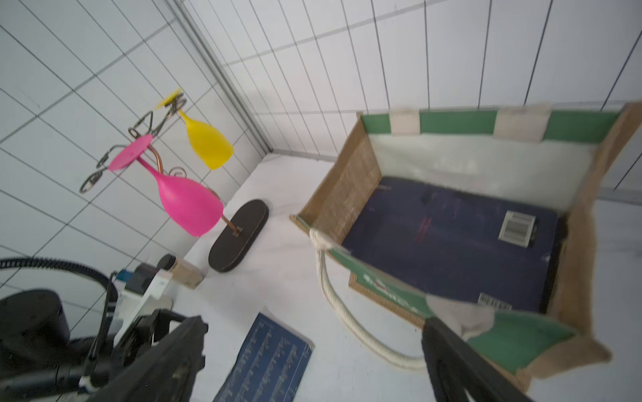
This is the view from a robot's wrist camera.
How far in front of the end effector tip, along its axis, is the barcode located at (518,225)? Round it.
16 centimetres
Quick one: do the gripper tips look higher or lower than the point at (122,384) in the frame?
higher
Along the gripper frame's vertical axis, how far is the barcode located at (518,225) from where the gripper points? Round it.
down by 5 centimetres
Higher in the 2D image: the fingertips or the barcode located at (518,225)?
the barcode located at (518,225)
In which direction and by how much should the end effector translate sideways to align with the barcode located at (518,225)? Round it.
right by 24 centimetres
